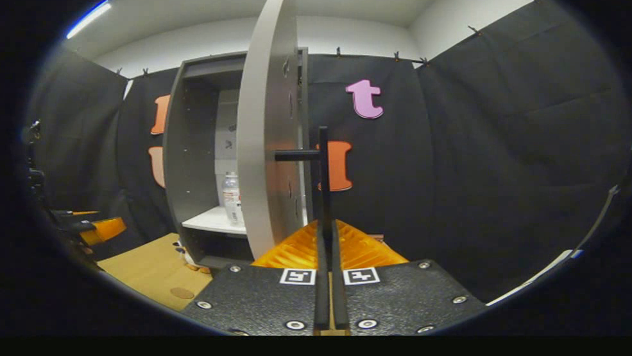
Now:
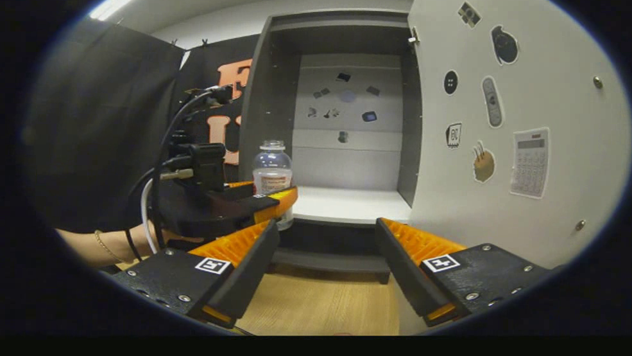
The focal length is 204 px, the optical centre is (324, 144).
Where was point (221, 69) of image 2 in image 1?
[157, 101]
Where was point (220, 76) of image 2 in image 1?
[157, 108]
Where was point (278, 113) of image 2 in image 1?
[196, 148]
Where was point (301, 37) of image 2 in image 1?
[212, 80]
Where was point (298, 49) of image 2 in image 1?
[214, 87]
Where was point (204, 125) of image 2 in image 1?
[147, 155]
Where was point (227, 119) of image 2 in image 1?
[163, 149]
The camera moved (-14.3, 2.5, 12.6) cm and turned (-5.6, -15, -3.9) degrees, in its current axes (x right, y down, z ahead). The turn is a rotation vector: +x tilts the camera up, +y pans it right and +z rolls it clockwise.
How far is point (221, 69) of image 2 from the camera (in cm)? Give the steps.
Match in image 1: (157, 101)
Lens distortion: too large to triangulate
Estimated depth: about 93.9 cm
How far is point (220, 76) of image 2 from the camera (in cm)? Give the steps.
Match in image 1: (157, 108)
Lens distortion: too large to triangulate
Estimated depth: about 93.7 cm
